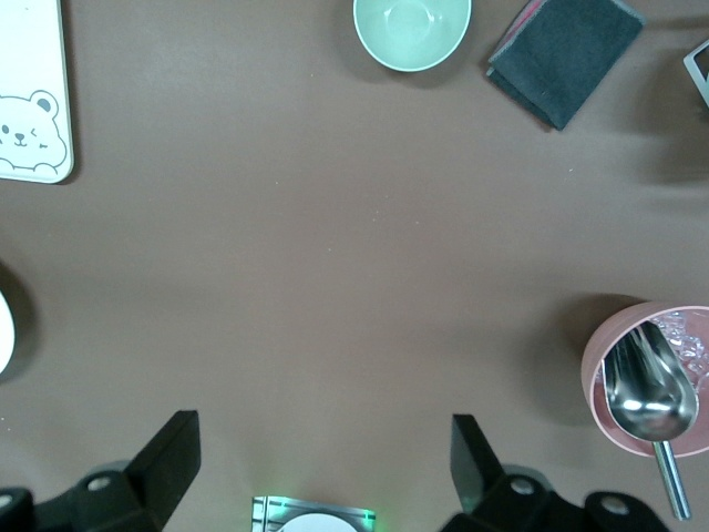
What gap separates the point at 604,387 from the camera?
0.528 m

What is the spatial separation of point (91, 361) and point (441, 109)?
596 millimetres

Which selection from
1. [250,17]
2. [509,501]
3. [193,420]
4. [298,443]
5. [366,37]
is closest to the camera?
[509,501]

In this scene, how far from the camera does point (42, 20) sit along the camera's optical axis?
497mm

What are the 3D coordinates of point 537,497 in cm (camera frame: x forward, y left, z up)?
(10.1, -4.3, -5.4)

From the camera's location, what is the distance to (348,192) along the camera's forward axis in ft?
1.763

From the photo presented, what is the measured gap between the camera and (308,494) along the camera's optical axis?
66.3cm

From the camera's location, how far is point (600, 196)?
0.524 meters

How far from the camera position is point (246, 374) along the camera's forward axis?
0.612 metres

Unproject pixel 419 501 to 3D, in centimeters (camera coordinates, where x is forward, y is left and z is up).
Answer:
(65.6, -9.5, -36.0)

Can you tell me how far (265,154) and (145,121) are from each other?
6.03 inches

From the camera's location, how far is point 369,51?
1.497 feet

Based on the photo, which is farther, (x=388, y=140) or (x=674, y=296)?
(x=674, y=296)

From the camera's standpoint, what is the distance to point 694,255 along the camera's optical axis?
1.765ft

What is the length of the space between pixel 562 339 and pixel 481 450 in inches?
20.32

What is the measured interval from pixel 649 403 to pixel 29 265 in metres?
0.825

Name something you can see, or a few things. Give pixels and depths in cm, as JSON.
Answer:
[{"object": "scoop", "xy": [648, 405], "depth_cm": 51.3}]

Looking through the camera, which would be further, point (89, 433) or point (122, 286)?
point (89, 433)
